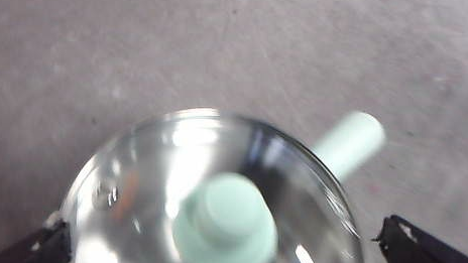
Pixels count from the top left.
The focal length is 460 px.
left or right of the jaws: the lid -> Left.
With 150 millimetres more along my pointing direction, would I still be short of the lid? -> No.
